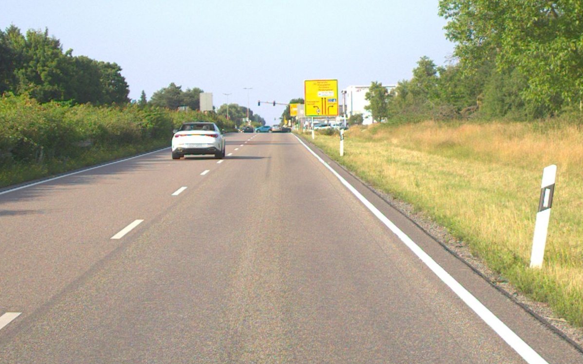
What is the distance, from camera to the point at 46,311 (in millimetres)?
13011

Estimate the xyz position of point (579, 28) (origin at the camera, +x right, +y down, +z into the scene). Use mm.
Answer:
(10265, -5448, 59464)

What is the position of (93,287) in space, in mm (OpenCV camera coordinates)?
(-1744, 924, 14788)

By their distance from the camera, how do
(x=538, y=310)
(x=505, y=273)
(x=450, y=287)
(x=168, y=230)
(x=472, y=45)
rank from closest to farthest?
(x=538, y=310), (x=450, y=287), (x=505, y=273), (x=168, y=230), (x=472, y=45)

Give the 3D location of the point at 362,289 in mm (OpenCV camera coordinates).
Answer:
(629, 945, 14862)

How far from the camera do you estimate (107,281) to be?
15.4 meters

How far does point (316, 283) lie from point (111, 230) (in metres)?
7.42

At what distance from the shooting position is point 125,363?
10.5 metres

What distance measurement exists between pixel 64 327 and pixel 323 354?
2305mm

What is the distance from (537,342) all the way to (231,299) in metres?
3.38

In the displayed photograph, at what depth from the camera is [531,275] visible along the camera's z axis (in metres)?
15.7

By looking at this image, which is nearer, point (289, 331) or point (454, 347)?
point (454, 347)

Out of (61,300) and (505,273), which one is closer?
(61,300)

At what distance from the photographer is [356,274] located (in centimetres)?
1624

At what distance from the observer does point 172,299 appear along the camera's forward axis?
14.0 metres

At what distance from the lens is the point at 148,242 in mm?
20133

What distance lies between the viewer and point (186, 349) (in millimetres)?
11080

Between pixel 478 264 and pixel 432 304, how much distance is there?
405 cm

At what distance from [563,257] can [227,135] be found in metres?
44.4

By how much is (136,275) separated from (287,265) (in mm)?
1849

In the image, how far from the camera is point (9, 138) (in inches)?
1515

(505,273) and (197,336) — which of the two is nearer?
(197,336)

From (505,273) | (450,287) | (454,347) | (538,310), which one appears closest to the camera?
(454,347)
